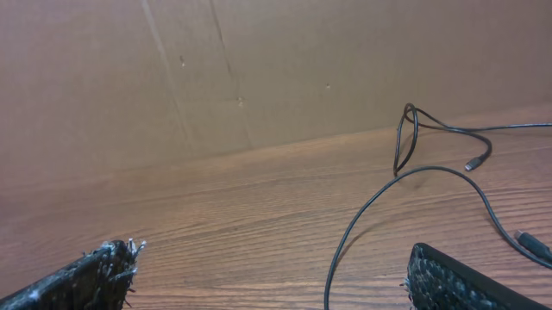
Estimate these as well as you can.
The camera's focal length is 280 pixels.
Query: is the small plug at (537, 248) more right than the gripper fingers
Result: Yes
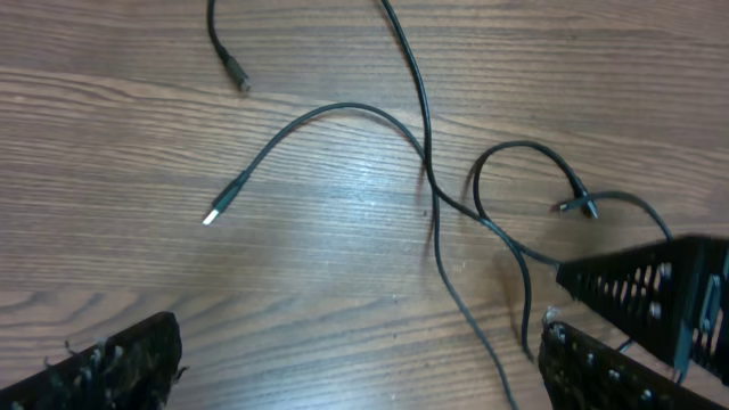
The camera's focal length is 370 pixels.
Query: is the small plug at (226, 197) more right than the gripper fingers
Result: No
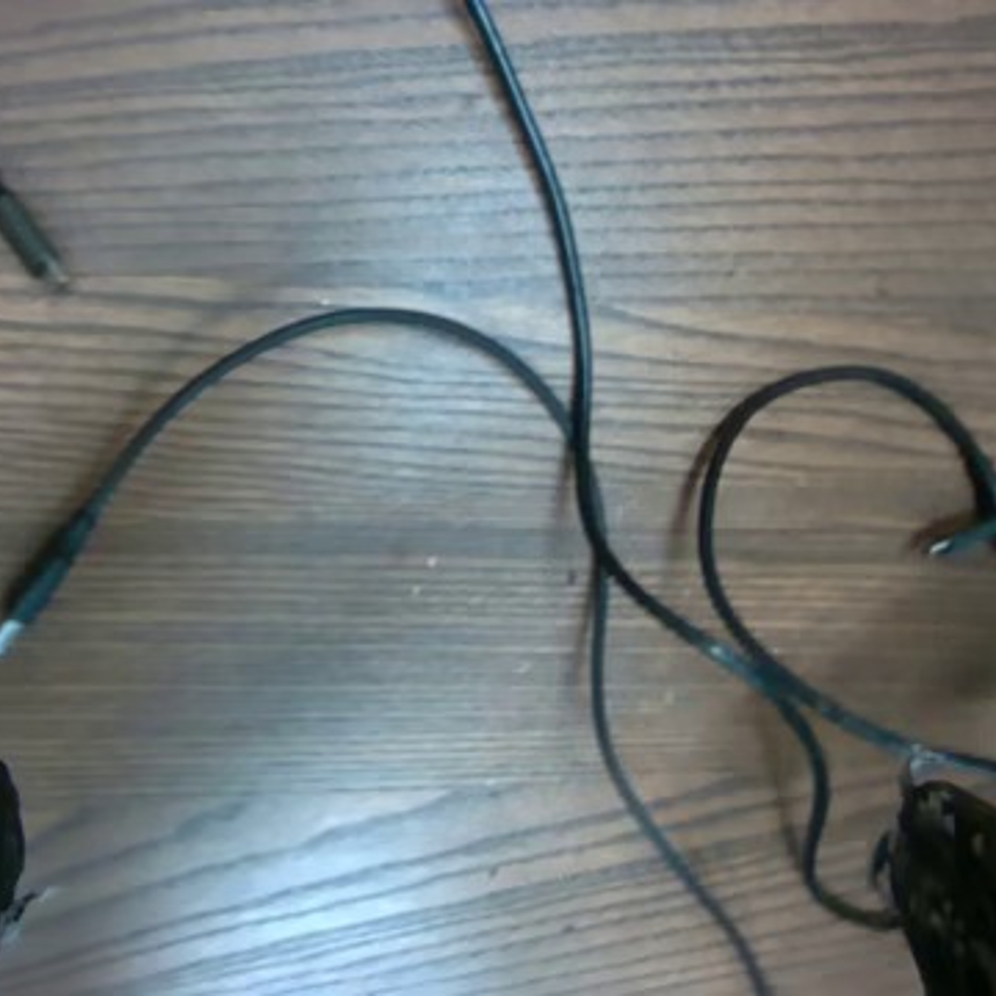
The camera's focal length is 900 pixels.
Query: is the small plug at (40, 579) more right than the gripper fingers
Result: No
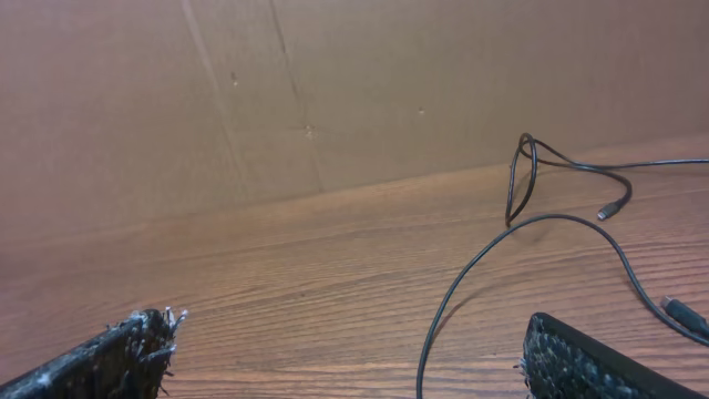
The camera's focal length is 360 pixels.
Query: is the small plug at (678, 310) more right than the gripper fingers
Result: Yes
